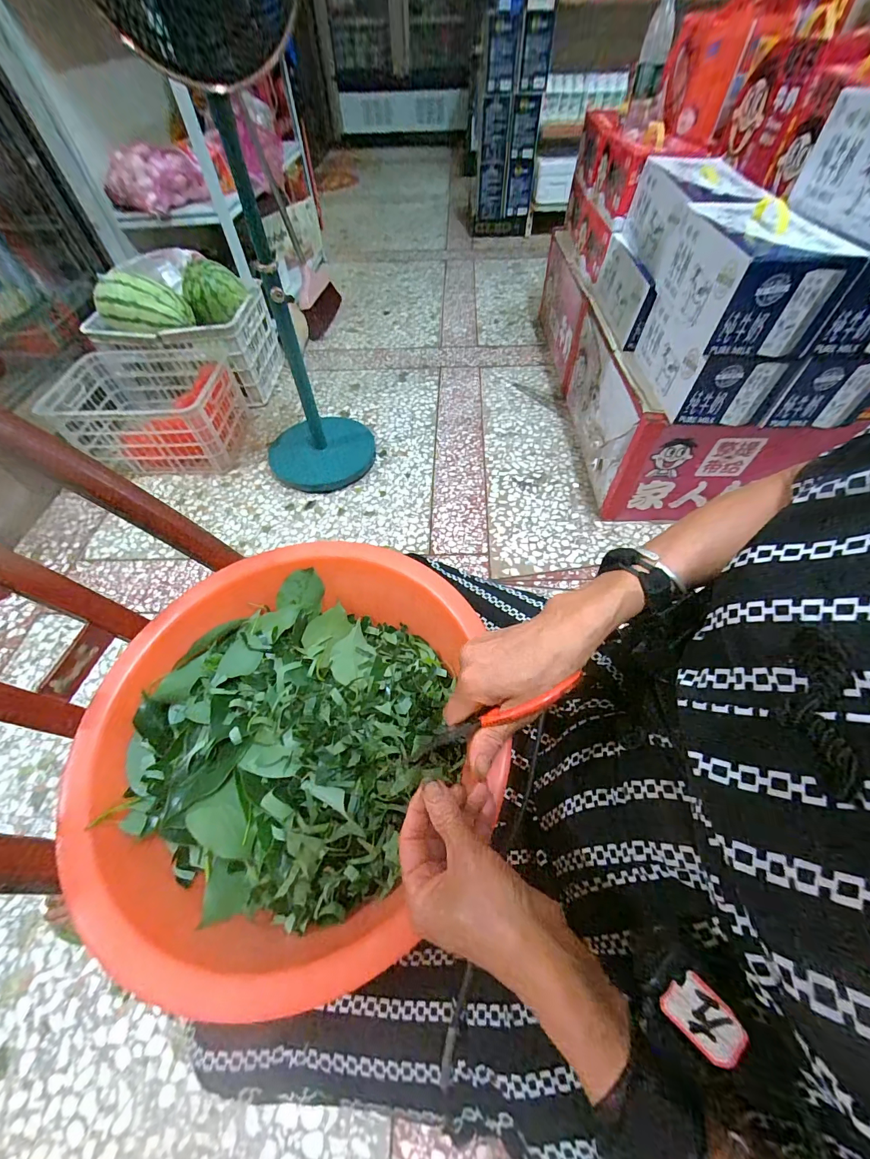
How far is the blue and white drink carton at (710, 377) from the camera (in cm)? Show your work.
Opposite edges: (636, 345), (761, 408)
Actual size ~ 29.7 cm
Size in the image = sqrt((761 - 636)**2 + (408 - 345)**2) = 140 px
Focal length ~ 400 px
Depth = focal length * actual size / size in the image = 400 * 29.7 / 140 = 84.9 cm
